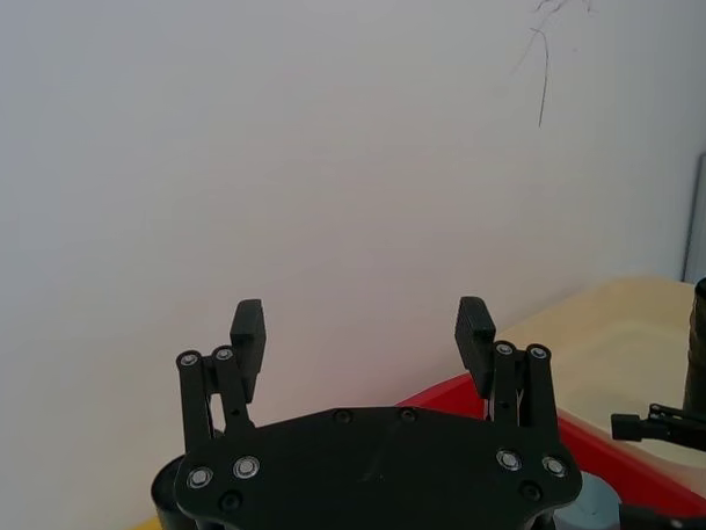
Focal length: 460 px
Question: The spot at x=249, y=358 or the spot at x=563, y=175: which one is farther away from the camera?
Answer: The spot at x=563, y=175.

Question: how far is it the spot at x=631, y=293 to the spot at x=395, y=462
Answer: 683 mm.

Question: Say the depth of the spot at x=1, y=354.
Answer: 299 mm.

